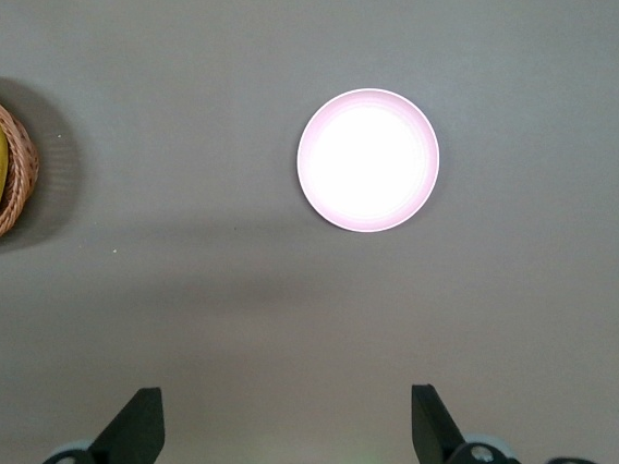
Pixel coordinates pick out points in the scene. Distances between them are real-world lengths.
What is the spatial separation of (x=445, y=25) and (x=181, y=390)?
2.206ft

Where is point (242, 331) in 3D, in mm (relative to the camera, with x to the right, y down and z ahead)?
(-104, 156, 656)

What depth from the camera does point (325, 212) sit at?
0.607m

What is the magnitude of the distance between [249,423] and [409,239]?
15.52 inches

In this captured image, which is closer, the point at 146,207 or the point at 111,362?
the point at 146,207

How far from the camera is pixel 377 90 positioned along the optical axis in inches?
22.66

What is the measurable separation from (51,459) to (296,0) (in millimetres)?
600

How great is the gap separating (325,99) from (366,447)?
1.806 feet

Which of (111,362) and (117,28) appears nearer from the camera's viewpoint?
(117,28)

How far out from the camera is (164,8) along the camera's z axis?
582 millimetres

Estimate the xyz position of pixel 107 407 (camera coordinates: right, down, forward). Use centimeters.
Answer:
(-33.2, 29.0, 68.8)

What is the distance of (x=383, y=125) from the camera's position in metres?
0.586

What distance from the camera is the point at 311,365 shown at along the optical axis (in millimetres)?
661

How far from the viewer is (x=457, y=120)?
1.934 feet

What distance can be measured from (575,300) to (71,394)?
2.666 ft

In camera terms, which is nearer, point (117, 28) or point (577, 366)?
point (117, 28)

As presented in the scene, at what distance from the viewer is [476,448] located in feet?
0.339

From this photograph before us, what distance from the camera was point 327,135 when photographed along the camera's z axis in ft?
1.938

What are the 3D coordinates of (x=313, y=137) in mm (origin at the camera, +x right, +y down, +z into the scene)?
(5, -131, 588)

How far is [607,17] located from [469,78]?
19.5 centimetres

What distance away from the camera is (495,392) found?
0.656 metres
